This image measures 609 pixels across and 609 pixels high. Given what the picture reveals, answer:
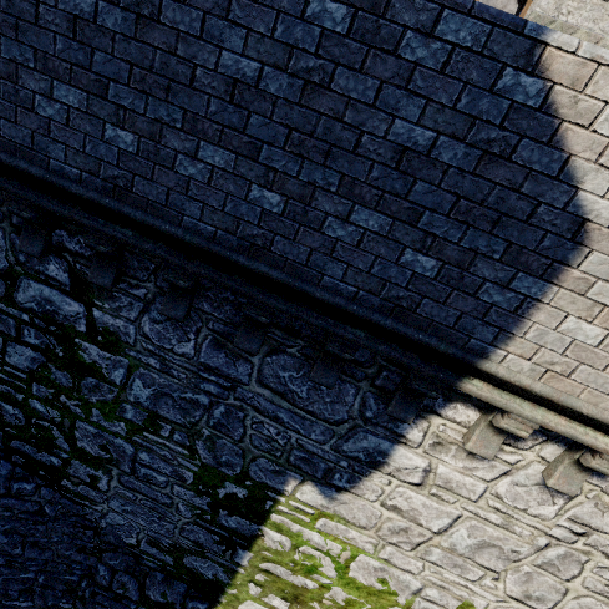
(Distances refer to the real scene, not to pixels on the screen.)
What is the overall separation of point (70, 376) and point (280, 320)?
3.63m

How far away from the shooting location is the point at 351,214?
3.55 metres

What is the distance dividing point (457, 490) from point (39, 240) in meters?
6.24

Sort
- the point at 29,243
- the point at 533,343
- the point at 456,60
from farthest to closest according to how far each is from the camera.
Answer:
the point at 29,243 > the point at 533,343 > the point at 456,60

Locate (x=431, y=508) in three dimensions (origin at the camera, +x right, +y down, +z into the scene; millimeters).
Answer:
(1719, 2779, 5747)

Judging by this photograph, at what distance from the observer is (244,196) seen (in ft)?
11.9

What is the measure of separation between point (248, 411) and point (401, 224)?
11.2 ft

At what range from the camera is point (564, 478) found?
4.88 meters

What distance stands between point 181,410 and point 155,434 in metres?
0.78

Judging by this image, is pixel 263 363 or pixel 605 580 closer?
pixel 263 363

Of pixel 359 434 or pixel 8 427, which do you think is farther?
pixel 8 427

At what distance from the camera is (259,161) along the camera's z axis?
11.4 feet

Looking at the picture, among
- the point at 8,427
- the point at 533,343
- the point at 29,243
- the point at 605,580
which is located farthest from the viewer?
the point at 8,427

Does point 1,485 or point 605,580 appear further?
point 1,485

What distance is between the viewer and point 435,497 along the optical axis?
222 inches

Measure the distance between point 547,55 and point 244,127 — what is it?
7.46 feet

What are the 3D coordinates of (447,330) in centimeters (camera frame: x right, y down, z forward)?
(135, 24, 391)

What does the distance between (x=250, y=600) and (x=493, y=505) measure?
515 cm

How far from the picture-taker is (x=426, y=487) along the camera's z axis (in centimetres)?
558

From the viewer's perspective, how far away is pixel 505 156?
3.13 metres

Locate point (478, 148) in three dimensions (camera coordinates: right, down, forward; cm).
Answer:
(135, -122, 314)

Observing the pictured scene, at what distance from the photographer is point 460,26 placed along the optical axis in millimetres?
2797

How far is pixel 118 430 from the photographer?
20.7 feet
